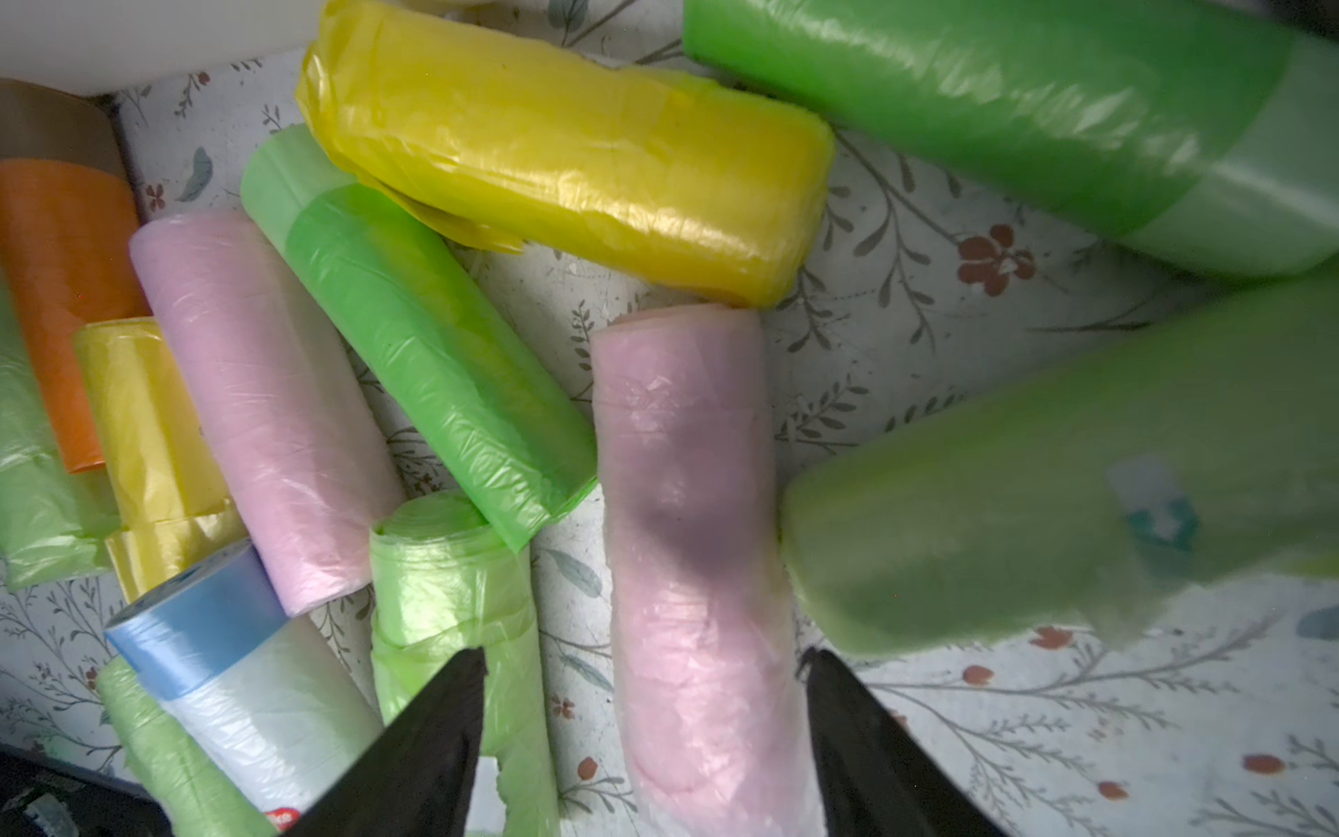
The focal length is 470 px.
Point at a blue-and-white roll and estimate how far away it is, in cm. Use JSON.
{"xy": [239, 669], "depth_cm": 15.6}
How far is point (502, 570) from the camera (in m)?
0.156
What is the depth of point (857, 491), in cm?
11.9
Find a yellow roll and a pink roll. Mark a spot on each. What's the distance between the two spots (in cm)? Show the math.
Yellow roll: at (657, 172), depth ≈ 11.5 cm
Pink roll: at (295, 440), depth ≈ 16.0 cm
Offset in the image plane ≈ 13.8 cm
Depth offset = 16.0 - 11.5 = 4.5 cm
Distance = sqrt(offset in the image plane^2 + depth offset^2) = sqrt(13.8^2 + 4.5^2) = 14.5 cm
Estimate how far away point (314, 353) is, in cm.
17.1
